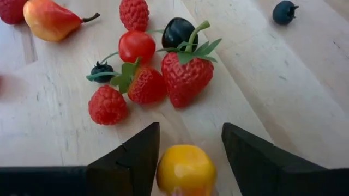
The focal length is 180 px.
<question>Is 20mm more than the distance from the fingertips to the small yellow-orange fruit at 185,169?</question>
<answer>Nope</answer>
